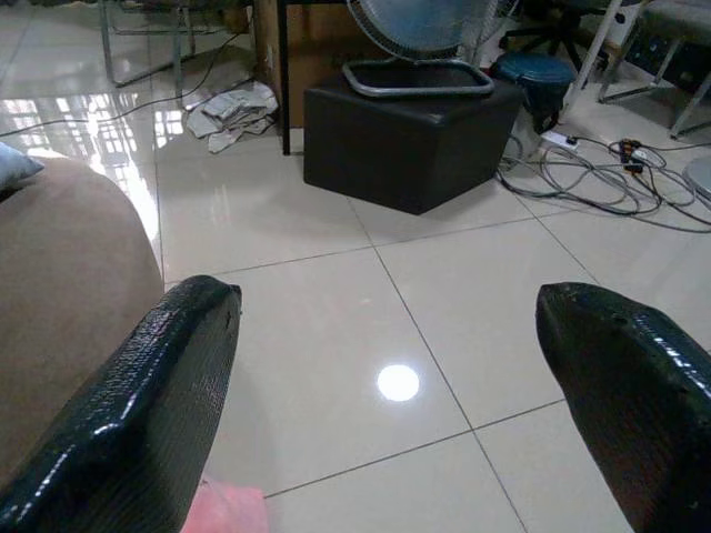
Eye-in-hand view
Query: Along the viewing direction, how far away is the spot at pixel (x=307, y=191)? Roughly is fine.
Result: 1.3 meters
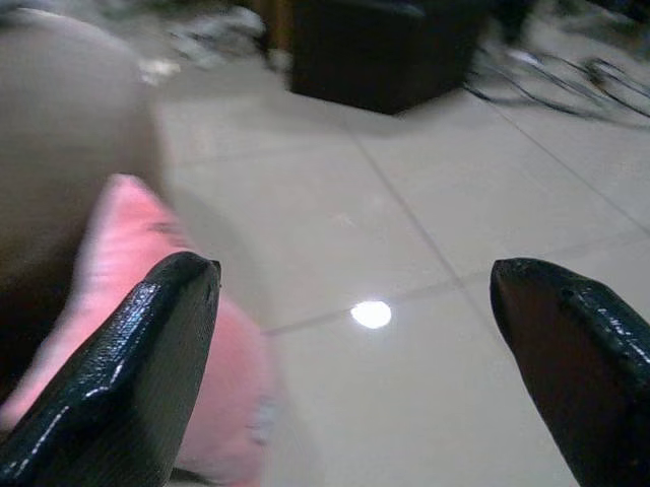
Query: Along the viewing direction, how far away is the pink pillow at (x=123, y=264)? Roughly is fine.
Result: 0.4 meters
